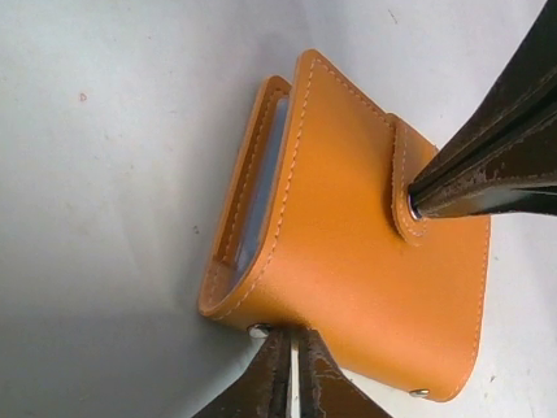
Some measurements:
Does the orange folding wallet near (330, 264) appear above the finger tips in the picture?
Yes.
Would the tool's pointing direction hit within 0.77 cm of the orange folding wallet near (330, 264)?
No.
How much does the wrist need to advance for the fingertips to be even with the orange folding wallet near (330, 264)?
Roughly 14 mm.
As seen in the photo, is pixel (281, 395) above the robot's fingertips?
No.
